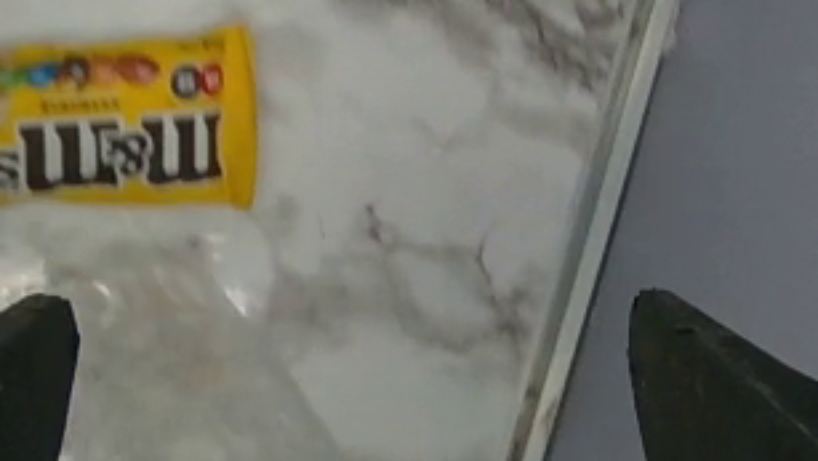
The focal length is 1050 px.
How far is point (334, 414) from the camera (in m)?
0.42
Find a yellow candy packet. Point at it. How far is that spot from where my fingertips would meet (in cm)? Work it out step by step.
Where the fingertips would meet: pixel (347, 312), depth ≈ 14.9 cm
Yellow candy packet: pixel (150, 121), depth ≈ 35.9 cm
Forward = object depth - fingertip depth = 35.9 - 14.9 = 21.0 cm
Right of the fingertips ≈ -7.6 cm
Down from the fingertips ≈ -3.8 cm
Straight-line distance = sqrt(forward^2 + right^2 + down^2) = sqrt(21.0^2 + (-7.6)^2 + (-3.8)^2) = 22.7 cm
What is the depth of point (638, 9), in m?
0.44
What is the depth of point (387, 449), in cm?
43.7
